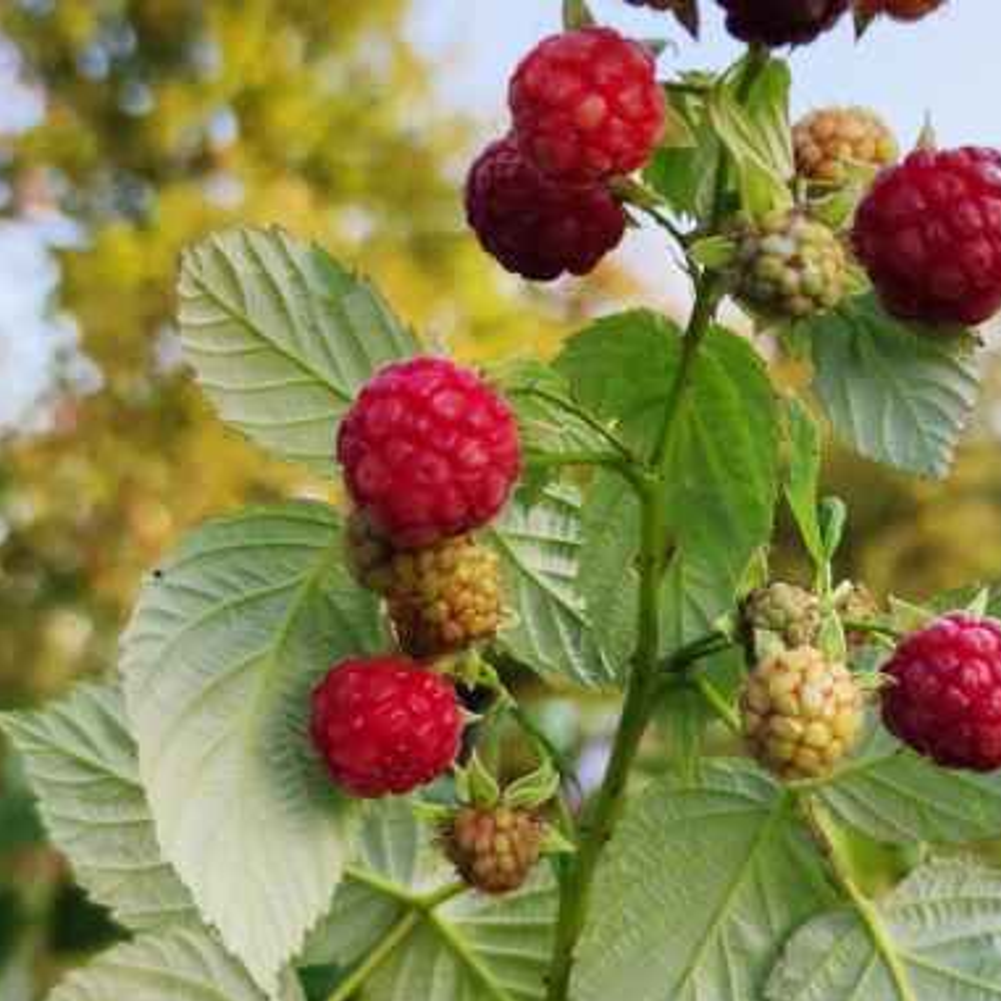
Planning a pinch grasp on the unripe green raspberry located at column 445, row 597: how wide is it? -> Measured across, the unripe green raspberry located at column 445, row 597 comes to 14 millimeters.
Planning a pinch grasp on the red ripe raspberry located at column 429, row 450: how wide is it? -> Measured across, the red ripe raspberry located at column 429, row 450 comes to 20 millimeters.
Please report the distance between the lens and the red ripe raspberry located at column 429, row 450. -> From where the picture was taken, the red ripe raspberry located at column 429, row 450 is about 309 millimeters away.
